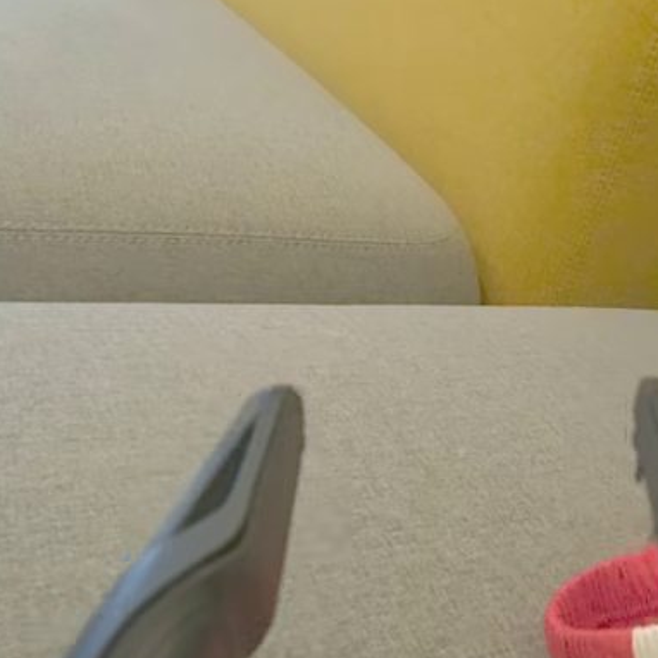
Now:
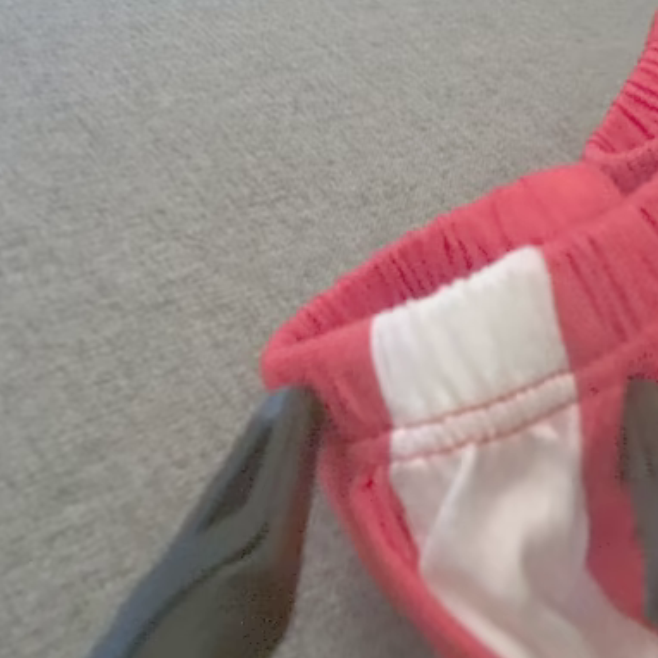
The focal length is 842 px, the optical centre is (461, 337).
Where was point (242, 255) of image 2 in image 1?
[507, 549]
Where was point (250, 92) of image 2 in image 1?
[507, 449]
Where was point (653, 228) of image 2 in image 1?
out of view
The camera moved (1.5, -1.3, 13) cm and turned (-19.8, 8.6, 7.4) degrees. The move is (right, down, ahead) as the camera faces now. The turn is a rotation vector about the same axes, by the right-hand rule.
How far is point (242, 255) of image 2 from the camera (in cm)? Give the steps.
Same point in image 1: (507, 549)
Lens distortion: small
With the camera's turn undone = (507, 549) rotated by (19.8, -8.6, -7.4) degrees = (387, 254)
Shift in x = 387 - 242 = 145 px
Pixels from centre = 387 - 461 = -74 px
Depth = (focal length × move right - pixels from centre × move ahead) / shift = (842 × 1.5 - (-74) × 13) / 145 = (1263 - (-962)) / 145 = 2225 / 145 = 15.3 cm
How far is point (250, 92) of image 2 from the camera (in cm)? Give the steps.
Same point in image 1: (507, 449)
Lens distortion: small
With the camera's turn undone = (507, 449) rotated by (19.8, -8.6, -7.4) degrees = (374, 156)
Shift in x = 374 - 250 = 124 px
Pixels from centre = 374 - 461 = -87 px
Depth = (focal length × move right - pixels from centre × move ahead) / shift = (842 × 1.5 - (-87) × 13) / 124 = (1263 - (-1131)) / 124 = 2394 / 124 = 19.3 cm
